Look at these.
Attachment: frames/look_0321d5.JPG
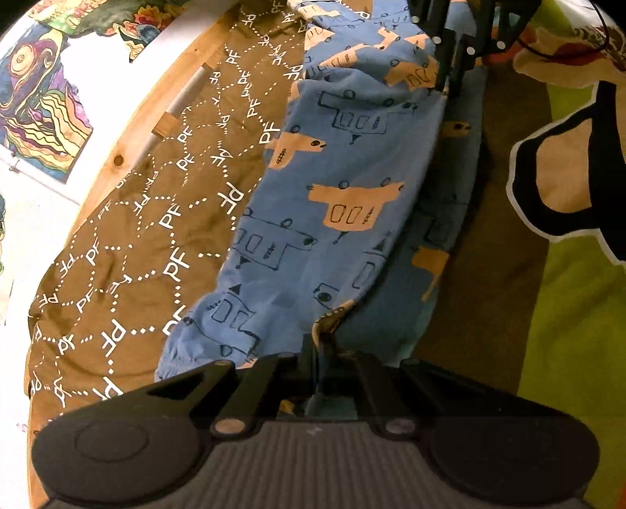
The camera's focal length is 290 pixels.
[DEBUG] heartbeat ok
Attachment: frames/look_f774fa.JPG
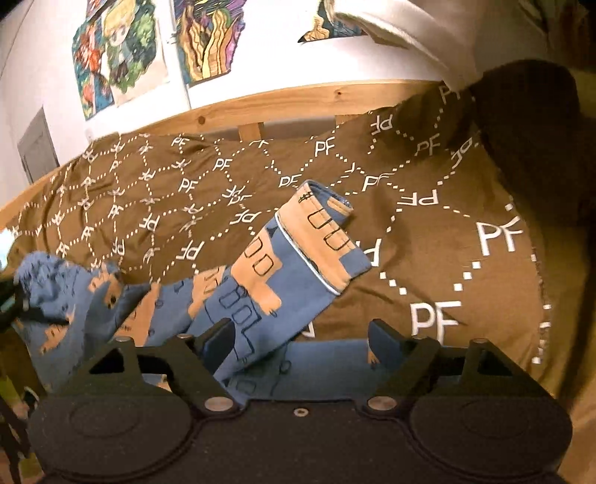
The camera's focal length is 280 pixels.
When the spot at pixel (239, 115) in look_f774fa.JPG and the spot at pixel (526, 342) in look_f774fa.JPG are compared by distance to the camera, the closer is the spot at pixel (526, 342) in look_f774fa.JPG.
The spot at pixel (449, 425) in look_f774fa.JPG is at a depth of 4.4 cm.
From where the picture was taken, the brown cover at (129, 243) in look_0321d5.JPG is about 32.9 cm away.
